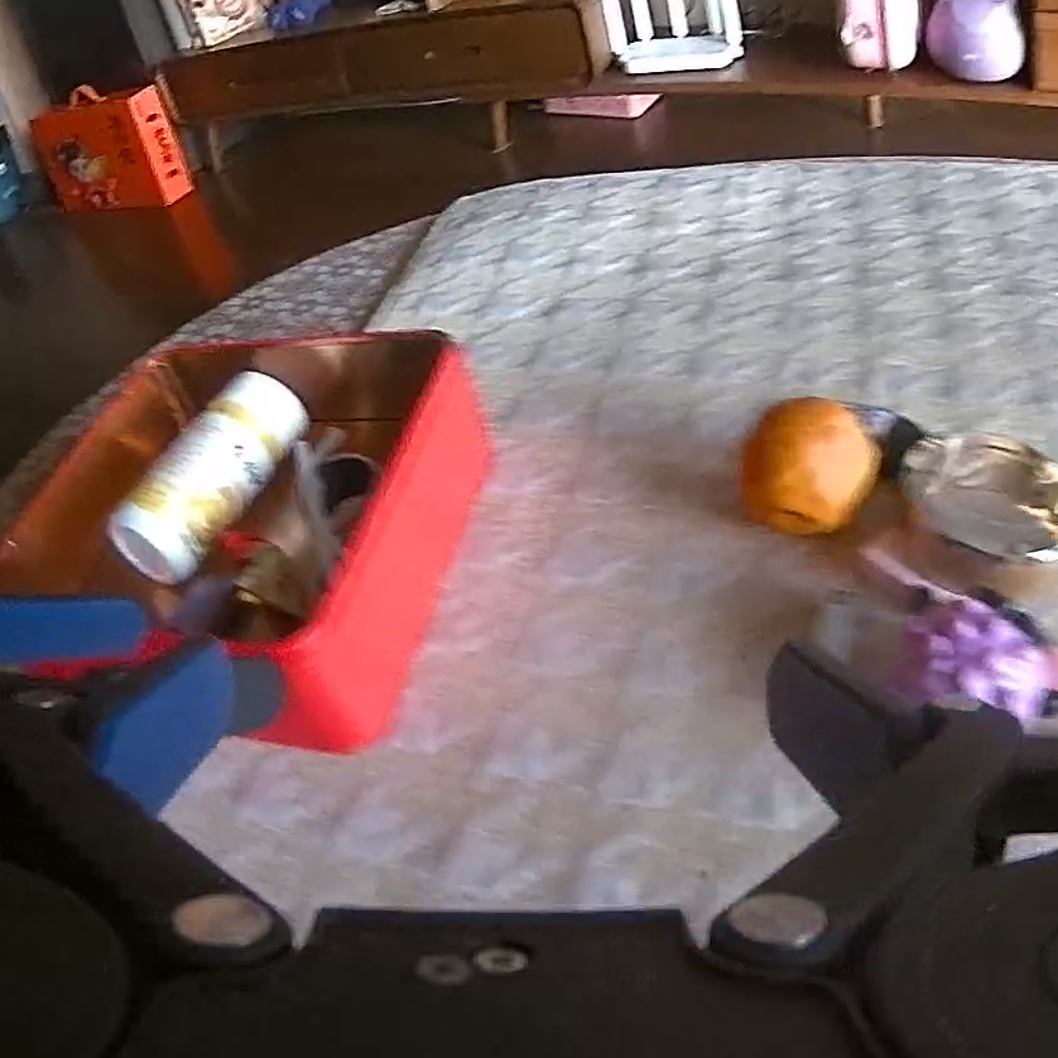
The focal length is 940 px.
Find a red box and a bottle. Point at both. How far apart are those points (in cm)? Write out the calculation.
Red box: at (112, 153), depth ≈ 225.7 cm
Bottle: at (224, 455), depth ≈ 42.7 cm
Difference in the image plane ≈ 116.9 cm
Depth difference = 225.7 - 42.7 = 183.0 cm
Distance = √(difference in the image plane² + depth difference²) = √(116.9² + 183.0²) = 217.2 cm
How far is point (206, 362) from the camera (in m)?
0.483
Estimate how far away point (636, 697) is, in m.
0.330
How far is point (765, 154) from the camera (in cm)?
175.5
